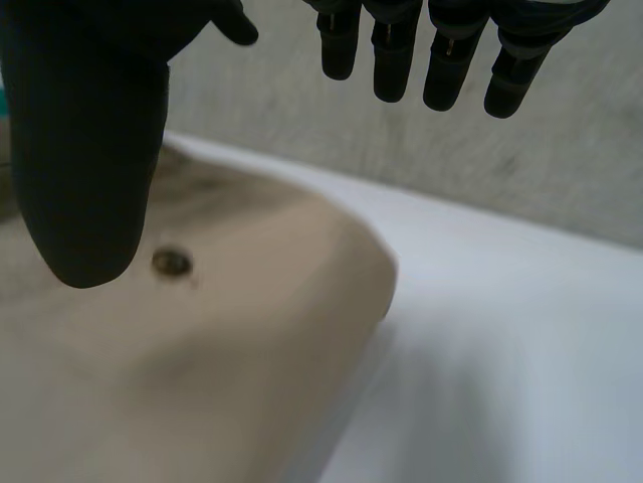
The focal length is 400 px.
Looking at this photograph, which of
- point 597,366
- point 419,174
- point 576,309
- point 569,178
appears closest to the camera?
point 597,366

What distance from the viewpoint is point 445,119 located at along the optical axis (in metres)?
0.578

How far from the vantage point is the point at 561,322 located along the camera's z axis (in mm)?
315

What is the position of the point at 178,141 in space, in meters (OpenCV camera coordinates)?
(-0.289, -0.200, 0.817)

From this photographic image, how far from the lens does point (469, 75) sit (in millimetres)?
544

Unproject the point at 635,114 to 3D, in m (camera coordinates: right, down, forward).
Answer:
(0.374, -0.146, 0.462)

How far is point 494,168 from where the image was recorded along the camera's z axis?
0.562 metres

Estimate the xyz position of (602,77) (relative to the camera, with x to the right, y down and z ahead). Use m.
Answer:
(0.339, -0.191, 0.468)

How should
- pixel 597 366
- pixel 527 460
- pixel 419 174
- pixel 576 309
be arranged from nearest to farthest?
1. pixel 527 460
2. pixel 597 366
3. pixel 576 309
4. pixel 419 174

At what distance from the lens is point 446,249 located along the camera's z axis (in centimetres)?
42.7

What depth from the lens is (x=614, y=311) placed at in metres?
0.340

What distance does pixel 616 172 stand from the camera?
1.600ft

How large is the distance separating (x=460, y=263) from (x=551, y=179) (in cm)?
23.8

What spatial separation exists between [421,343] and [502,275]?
0.161m

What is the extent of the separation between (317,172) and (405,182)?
151 mm

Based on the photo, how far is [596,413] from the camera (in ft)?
0.749

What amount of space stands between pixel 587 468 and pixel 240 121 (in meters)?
0.745

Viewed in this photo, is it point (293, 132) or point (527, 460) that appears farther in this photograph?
point (293, 132)

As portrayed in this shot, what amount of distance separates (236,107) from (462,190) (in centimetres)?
46.1

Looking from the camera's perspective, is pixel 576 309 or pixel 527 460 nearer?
pixel 527 460

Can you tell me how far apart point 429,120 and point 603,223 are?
27.1cm

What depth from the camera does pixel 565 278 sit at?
393 millimetres

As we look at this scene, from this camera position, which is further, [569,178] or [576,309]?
[569,178]
